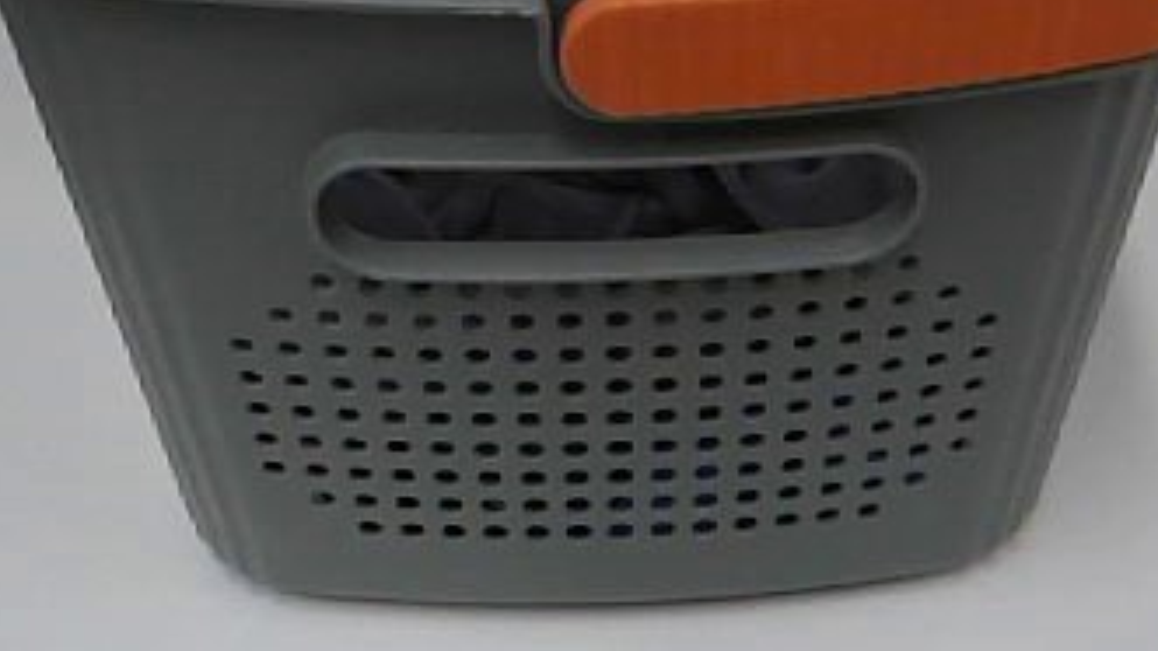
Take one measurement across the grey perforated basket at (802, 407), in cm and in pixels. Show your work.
Actual span ≈ 23.8 cm
Edge pixels: (42, 114), (1056, 420)
Apparent span = sqrt((1056 - 42)^2 + (420 - 114)^2) = 1059 px
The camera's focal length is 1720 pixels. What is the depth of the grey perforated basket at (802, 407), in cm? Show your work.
Depth = focal length * actual span / apparent span = 1720 * 23.8 / 1059 = 38.7 cm
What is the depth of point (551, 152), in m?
0.323
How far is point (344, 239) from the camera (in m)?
0.351
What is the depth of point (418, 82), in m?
0.315
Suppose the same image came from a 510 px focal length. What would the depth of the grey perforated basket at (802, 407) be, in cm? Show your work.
Depth = focal length * actual span / apparent span = 510 * 23.8 / 1059 = 11.5 cm
